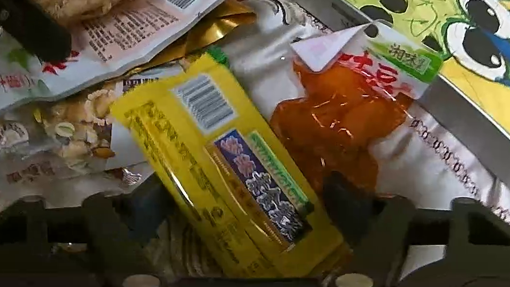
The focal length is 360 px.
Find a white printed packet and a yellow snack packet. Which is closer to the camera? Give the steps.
White printed packet: at (110, 44), depth ≈ 16.7 cm
Yellow snack packet: at (202, 134), depth ≈ 14.5 cm
Compare the depths: 14.5 < 16.7
Closer to the camera: yellow snack packet
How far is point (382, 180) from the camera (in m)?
0.169
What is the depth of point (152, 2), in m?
0.186
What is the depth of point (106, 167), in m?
0.152
